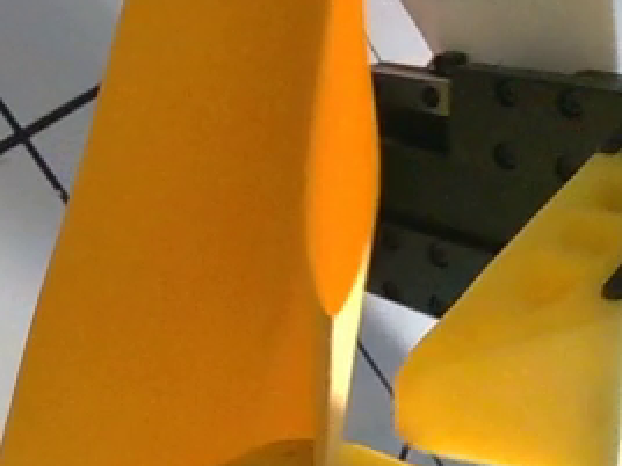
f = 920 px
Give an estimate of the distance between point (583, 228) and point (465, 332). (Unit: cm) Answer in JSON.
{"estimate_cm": 3.0}

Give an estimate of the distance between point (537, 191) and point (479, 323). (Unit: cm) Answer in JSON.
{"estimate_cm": 7.0}

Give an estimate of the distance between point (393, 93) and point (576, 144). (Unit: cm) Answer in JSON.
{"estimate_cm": 5.2}

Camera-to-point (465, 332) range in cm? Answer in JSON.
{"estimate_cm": 14.9}

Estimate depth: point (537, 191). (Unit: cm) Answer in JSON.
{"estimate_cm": 21.0}

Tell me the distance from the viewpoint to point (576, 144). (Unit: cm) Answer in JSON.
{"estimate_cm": 20.0}

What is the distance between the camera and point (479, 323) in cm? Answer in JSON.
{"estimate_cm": 14.9}

